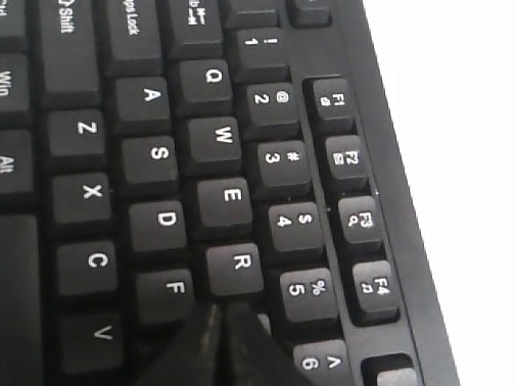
The lateral and vertical move bringing the gripper in line with the keyboard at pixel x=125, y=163 is 1.0 inches left and 1.6 inches up.
The approach-axis offset between the TCP and the keyboard is 1.3 inches.
